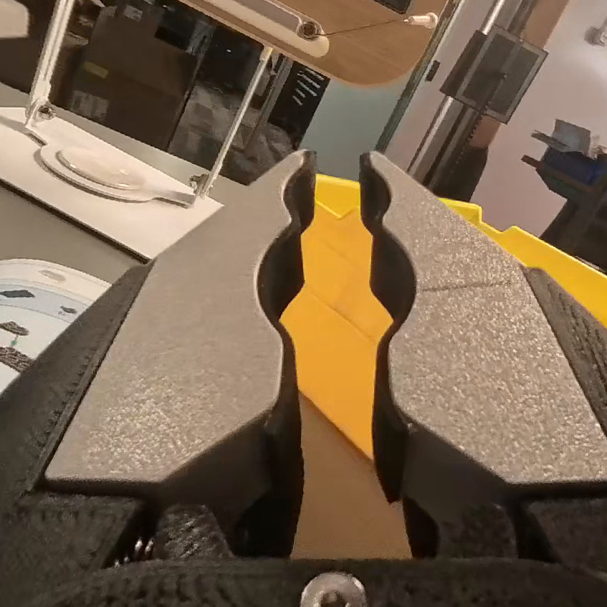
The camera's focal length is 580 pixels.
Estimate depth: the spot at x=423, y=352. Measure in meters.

approx. 0.081 m

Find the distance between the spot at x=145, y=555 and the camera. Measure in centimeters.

approx. 6.8 cm

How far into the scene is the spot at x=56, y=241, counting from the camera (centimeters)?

approx. 32.7 cm

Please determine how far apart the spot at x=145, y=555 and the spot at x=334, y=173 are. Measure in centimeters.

approx. 470.1 cm

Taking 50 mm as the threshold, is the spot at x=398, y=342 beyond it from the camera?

yes

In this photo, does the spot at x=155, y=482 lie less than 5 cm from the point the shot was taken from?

no

